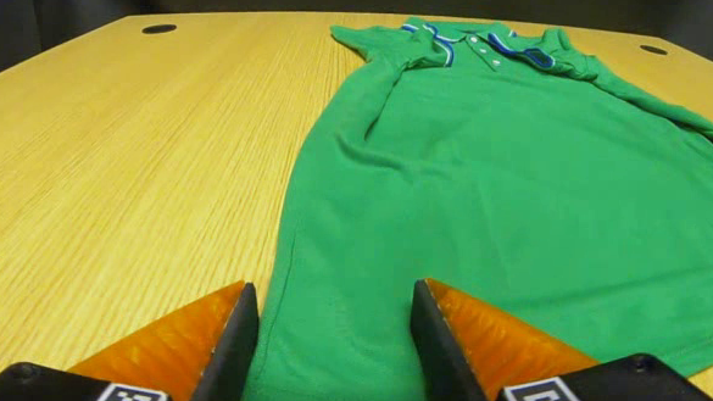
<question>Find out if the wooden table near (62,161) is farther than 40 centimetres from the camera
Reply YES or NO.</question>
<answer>NO.</answer>
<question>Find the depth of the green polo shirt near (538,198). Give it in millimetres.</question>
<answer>220</answer>
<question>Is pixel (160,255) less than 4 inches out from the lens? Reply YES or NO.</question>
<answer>NO.</answer>
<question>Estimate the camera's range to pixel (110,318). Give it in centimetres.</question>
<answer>14.3</answer>
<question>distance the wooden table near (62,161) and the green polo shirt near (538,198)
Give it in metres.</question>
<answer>0.318</answer>
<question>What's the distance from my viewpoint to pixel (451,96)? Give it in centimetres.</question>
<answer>31.6</answer>
